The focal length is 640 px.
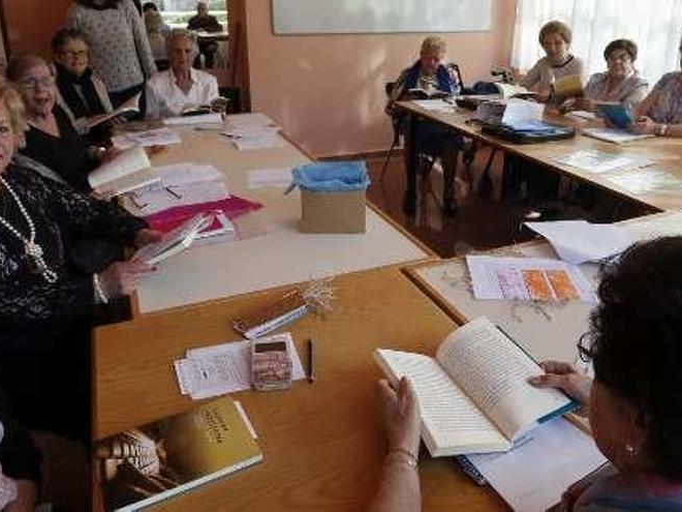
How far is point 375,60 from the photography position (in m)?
5.52

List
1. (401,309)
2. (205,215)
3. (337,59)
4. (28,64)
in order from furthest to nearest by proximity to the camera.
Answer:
1. (337,59)
2. (28,64)
3. (205,215)
4. (401,309)

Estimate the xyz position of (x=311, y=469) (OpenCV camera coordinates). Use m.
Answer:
(-0.05, 0.34, 1.01)

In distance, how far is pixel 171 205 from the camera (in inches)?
89.5

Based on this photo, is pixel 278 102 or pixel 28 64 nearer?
pixel 28 64

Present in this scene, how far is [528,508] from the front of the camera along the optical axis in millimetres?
924

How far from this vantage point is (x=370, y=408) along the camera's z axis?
3.75 ft

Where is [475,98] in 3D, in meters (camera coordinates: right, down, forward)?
(0.86, -1.00, 4.00)

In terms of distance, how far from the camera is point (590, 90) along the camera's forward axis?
4.06m

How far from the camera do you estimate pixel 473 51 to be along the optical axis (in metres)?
5.83

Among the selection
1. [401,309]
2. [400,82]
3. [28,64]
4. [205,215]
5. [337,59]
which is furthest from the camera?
[337,59]

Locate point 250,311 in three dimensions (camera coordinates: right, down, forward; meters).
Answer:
(-0.21, 0.13, 1.47)

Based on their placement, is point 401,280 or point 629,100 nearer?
point 401,280

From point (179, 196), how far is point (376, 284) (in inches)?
41.0

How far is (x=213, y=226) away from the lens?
6.65 feet

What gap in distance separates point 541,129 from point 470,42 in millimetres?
2877

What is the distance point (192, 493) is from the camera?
3.18 ft

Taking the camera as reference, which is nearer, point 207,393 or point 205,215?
point 207,393

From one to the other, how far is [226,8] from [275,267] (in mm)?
4358

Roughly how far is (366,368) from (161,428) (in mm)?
398

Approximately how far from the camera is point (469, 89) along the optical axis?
453cm

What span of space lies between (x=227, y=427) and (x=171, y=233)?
930 millimetres

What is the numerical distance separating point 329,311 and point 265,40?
4.15 metres
